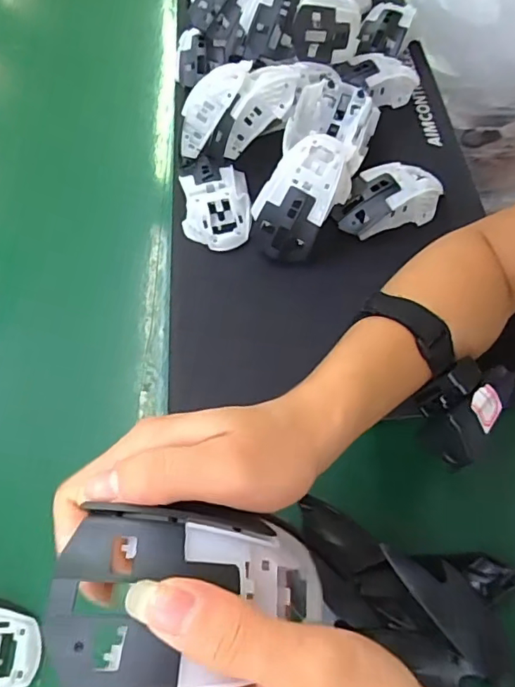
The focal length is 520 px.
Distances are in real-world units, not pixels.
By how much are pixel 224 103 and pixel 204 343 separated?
22.8 cm

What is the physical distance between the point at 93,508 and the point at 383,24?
64.4 centimetres

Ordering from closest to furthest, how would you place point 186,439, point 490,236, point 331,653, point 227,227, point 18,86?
point 331,653 → point 186,439 → point 490,236 → point 227,227 → point 18,86

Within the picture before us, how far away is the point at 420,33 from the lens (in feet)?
2.081

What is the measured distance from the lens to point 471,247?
0.358 m

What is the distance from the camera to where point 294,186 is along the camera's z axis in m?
0.437

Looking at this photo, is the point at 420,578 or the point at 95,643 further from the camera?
the point at 420,578

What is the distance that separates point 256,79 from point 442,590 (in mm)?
446

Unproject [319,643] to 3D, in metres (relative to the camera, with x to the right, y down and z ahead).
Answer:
(0.020, 0.096, 0.174)

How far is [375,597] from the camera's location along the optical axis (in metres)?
0.338

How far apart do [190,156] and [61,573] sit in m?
0.408

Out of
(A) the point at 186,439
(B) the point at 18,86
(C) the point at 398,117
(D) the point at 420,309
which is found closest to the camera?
(A) the point at 186,439

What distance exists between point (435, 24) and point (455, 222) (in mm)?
313

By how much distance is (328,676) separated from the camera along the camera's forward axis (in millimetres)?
168

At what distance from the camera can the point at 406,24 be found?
0.625 m

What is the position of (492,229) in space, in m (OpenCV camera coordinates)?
(0.165, -0.080, 0.358)

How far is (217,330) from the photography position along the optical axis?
457 millimetres

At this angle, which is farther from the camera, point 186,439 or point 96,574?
point 186,439

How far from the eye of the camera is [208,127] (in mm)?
490

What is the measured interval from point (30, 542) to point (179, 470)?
72.6 centimetres

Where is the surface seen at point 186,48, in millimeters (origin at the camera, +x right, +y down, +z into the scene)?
(-84, -351, 599)

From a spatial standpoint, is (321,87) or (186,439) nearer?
(186,439)

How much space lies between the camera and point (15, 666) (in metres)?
0.342
